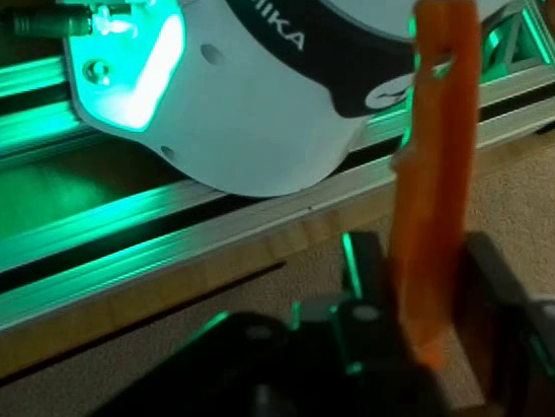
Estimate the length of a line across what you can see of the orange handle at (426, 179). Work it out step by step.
Actual size ≈ 1.5 cm
Edge pixels: (397, 176), (469, 185)
Size in the image = √((469 − 397)² + (185 − 176)²) = 73 px
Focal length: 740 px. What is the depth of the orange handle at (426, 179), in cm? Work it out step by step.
Distance from the camera = focal length × actual size / size in the image = 740 × 1.5 / 73 = 15.2 cm
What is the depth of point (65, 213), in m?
0.372
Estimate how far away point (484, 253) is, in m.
0.154
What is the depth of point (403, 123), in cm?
43.0
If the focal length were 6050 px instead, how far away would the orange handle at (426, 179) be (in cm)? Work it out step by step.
Distance from the camera = focal length × actual size / size in the image = 6050 × 1.5 / 73 = 124.3 cm
